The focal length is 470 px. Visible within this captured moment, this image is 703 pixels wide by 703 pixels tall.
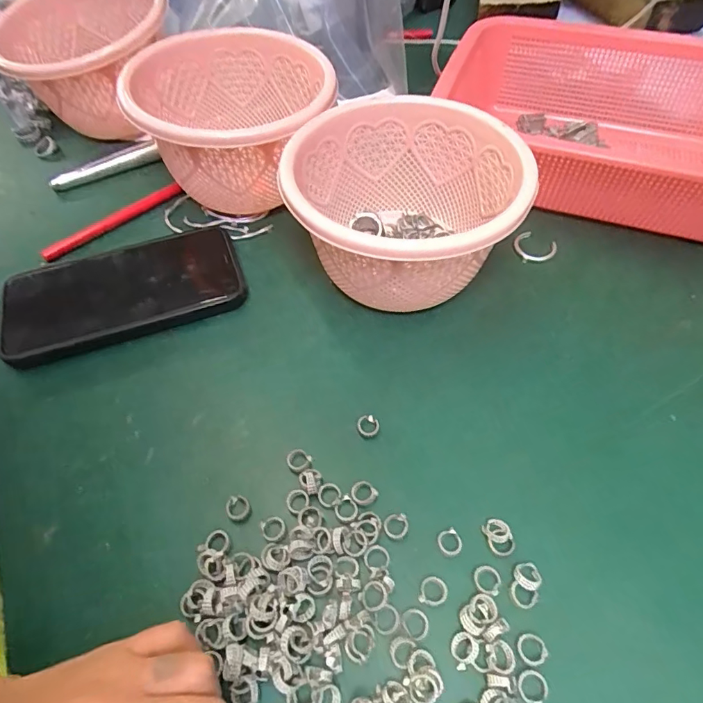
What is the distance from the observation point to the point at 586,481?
0.856 feet

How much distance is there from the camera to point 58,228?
37.8cm

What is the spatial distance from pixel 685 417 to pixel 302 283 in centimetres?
25.8

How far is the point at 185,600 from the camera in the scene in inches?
8.80

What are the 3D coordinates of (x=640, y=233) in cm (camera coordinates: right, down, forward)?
(22.3, -9.2, 36.7)

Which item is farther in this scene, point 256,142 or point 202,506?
point 256,142

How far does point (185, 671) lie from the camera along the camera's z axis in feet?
0.594

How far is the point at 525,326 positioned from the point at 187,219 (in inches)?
10.63

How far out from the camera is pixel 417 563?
0.235 meters

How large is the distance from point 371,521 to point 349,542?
16 mm

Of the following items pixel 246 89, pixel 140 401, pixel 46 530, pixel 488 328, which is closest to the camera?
pixel 46 530

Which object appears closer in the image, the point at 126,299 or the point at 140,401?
the point at 140,401

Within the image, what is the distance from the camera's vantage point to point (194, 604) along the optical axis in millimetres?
222

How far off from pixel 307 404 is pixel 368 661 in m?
0.138

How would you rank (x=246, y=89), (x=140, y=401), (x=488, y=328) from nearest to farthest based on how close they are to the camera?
(x=140, y=401) → (x=488, y=328) → (x=246, y=89)

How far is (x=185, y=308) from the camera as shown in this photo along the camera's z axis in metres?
0.319

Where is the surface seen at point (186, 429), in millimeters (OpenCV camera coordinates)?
(-98, 46, 281)

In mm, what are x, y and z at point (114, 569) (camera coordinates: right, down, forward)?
(-119, 109, 237)

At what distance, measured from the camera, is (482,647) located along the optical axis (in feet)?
0.694

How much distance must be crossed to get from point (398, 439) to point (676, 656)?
161 millimetres

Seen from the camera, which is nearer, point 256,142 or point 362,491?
point 362,491

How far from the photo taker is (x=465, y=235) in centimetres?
24.8

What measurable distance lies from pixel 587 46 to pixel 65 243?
455 millimetres
